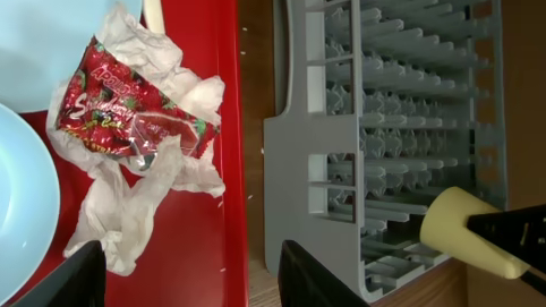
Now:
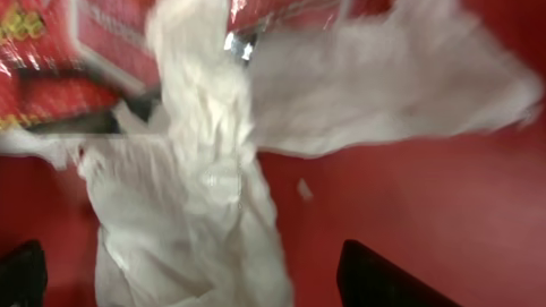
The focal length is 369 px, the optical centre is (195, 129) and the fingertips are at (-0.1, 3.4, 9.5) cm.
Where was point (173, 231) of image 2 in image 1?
[112, 209]
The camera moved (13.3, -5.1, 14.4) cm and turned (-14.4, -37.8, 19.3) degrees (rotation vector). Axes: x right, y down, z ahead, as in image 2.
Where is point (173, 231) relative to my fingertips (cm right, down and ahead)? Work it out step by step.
In image 1: (112, 209)
Lens distortion: small
Corrected for the turn = (112, 209) rotated by (14.4, 37.8, -19.3) degrees = (381, 96)
Shift in x = 381 − 173 = 208 px
Pixels from centre = 381 − 195 = 186 px
Depth = (focal length × move right − pixels from centre × move ahead) / shift = (369 × 13.3 − 186 × 14.4) / 208 = (4907.7 − 2678.4) / 208 = 2229.3 / 208 = 10.7 cm
Right of the camera = (x − centre x) × depth / focal length = (173 − 195) × 10.7 / 369 = -0.6 cm
Down from the camera = (y − centre y) × depth / focal length = (231 − 129) × 10.7 / 369 = 3.0 cm
Offset = (right, down, depth) − fingertips = (-0.6, 3.0, 10.7) − (-0.1, 3.4, 9.5) = (-0.5, -0.4, 1.2) cm
Between the fingers? maybe
